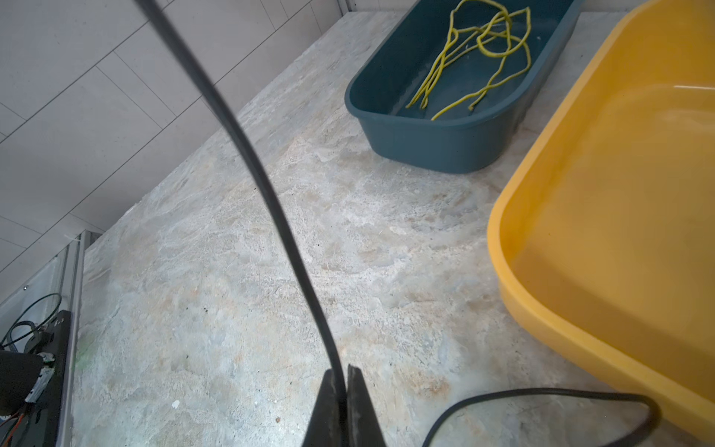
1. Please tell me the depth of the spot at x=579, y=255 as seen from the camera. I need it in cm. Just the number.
16.7
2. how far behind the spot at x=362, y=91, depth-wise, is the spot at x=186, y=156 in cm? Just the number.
28.9
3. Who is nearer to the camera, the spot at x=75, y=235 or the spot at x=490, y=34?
spot at x=490, y=34
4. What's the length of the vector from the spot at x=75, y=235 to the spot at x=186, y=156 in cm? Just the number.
26.6
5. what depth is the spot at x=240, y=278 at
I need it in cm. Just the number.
28.7
